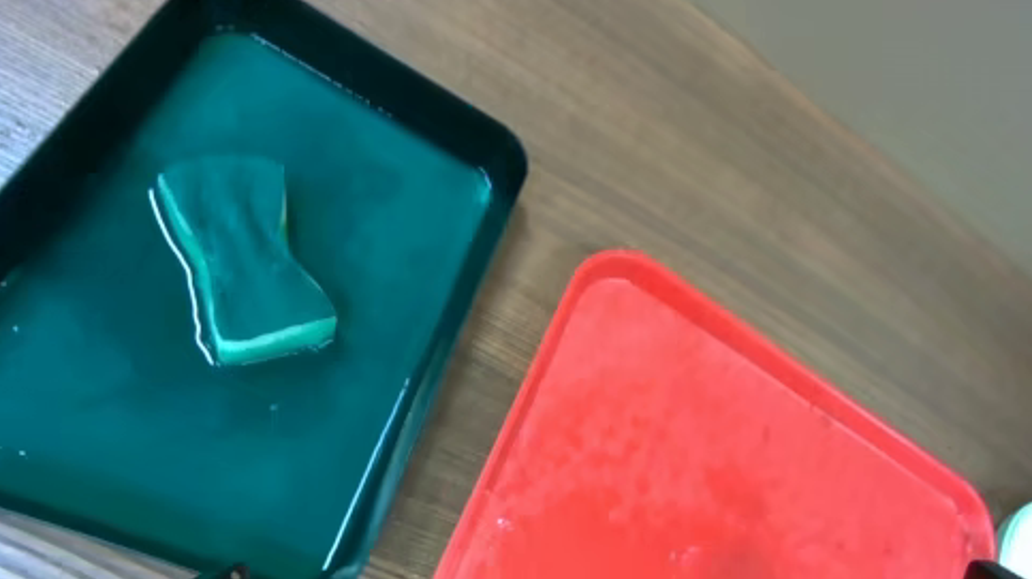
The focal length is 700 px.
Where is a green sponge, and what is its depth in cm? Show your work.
Location: (259, 302)
Edges: (211, 157), (275, 355)
Span in the image = √((275 − 211)² + (355 − 157)²) = 208 px
Physical span ≈ 9.5 cm
Depth = focal length × physical span / span in the image = 700 × 9.5 / 208 = 32.0 cm
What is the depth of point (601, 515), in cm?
39.6
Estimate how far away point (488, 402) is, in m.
0.38
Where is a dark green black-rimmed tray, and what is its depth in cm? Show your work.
Location: (221, 466)
Edges: (97, 536), (314, 11)
Span in the image = √((314 − 97)² + (536 − 11)²) = 568 px
Physical span ≈ 27.3 cm
Depth = focal length × physical span / span in the image = 700 × 27.3 / 568 = 33.6 cm
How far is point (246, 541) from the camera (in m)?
0.30
